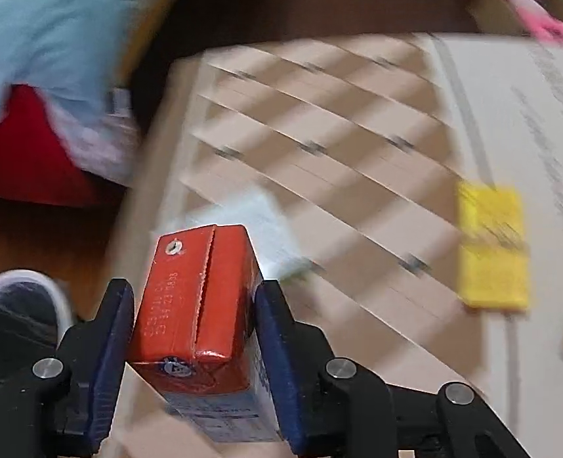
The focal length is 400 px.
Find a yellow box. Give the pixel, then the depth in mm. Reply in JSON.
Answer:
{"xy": [492, 244], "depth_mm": 280}

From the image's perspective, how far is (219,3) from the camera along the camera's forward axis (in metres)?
1.406

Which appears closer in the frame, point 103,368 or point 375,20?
point 103,368

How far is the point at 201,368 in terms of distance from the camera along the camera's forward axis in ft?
0.311

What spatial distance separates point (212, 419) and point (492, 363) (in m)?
0.212

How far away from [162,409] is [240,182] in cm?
20.6

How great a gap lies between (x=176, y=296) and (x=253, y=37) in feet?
4.255

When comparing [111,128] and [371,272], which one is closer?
[371,272]

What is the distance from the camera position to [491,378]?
9.51 inches

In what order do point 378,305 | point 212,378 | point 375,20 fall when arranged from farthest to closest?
point 375,20, point 378,305, point 212,378

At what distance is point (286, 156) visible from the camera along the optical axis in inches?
14.63

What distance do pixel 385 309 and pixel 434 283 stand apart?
42 mm

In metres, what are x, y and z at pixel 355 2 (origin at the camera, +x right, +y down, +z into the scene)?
(0.295, -0.771, 1.253)

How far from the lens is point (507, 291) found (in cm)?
26.0

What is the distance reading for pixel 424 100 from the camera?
0.378 m

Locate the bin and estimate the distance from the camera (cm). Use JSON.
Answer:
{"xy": [13, 326], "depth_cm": 59.7}

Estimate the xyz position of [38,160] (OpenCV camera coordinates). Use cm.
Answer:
(-49.3, -13.6, 71.3)

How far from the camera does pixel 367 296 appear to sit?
0.954 feet

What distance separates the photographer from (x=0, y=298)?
1.851ft
